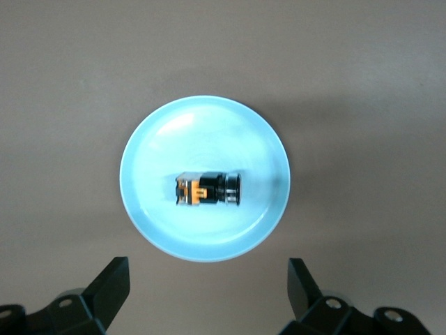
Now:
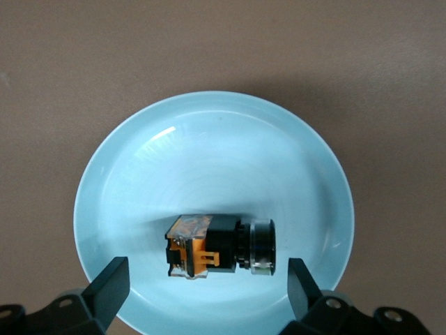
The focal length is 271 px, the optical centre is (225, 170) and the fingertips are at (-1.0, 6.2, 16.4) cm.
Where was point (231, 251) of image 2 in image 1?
[214, 190]
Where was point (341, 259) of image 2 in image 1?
[283, 202]
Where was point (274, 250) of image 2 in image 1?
[239, 191]
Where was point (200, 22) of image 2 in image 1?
[201, 54]
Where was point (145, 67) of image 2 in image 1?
[167, 79]
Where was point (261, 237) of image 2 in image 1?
[231, 183]
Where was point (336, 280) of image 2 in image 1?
[279, 215]
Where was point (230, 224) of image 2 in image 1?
[214, 174]
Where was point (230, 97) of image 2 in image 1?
[217, 100]
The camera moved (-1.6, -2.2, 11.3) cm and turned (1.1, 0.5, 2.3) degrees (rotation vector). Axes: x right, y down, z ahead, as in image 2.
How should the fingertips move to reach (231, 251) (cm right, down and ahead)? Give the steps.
Match in image 1: (214, 190)
Lens distortion: small
With the camera's turn undone = (214, 190) rotated by (-1.1, -0.5, -2.3) degrees = (213, 196)
Disparity in y = 196 - 251 = -55 px
Pixels from centre = 196 - 170 = 26 px
Depth = (focal length * move down - pixels from centre * move ahead) / disparity = (271 * (-2.2) - 26 * 11.3) / (-55) = (-596.2 - 293.8) / (-55) = -890 / (-55) = 16.2 cm
Right of the camera = (x - centre x) * depth / focal length = (231 - 225) * 16.2 / 271 = 0.4 cm
Down from the camera = (y - centre y) * depth / focal length = (251 - 170) * 16.2 / 271 = 4.8 cm
From the fingertips = (right, down, depth) - fingertips = (0.4, 4.8, 16.2) - (-1.0, 6.2, 16.4) = (1.4, -1.4, -0.2) cm
Is that point where the fingertips would close? maybe
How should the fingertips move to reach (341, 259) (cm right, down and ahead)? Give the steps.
Match in image 1: (283, 202)
Lens distortion: small
With the camera's turn undone = (283, 202) rotated by (-1.1, -0.5, -2.3) degrees = (282, 205)
Disparity in x = 282 - 341 = -59 px
Pixels from centre = 282 - 225 = 57 px
Depth = (focal length * move right - pixels from centre * move ahead) / disparity = (271 * (-1.6) - 57 * 11.3) / (-59) = (-433.6 - 644.1) / (-59) = -1077.7 / (-59) = 18.3 cm
Right of the camera = (x - centre x) * depth / focal length = (341 - 225) * 18.3 / 271 = 7.8 cm
Down from the camera = (y - centre y) * depth / focal length = (259 - 170) * 18.3 / 271 = 6.0 cm
From the fingertips = (right, down, depth) - fingertips = (7.8, 6.0, 18.3) - (-1.0, 6.2, 16.4) = (8.8, -0.2, 1.9) cm
Is that point where the fingertips would close? no
